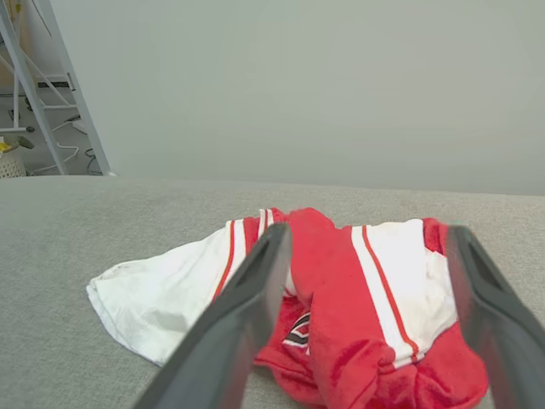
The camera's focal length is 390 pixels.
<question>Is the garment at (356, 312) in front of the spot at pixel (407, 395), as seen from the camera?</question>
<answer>No.</answer>
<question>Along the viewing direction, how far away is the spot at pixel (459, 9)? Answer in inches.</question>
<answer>19.3</answer>
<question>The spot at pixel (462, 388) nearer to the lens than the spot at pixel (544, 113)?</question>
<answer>Yes.</answer>
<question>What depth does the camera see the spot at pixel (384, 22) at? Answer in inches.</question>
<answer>21.4</answer>
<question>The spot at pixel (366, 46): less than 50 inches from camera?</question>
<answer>Yes.</answer>
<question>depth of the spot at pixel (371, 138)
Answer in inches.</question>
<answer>25.2</answer>
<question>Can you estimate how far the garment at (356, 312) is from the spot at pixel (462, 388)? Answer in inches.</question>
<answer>2.5</answer>
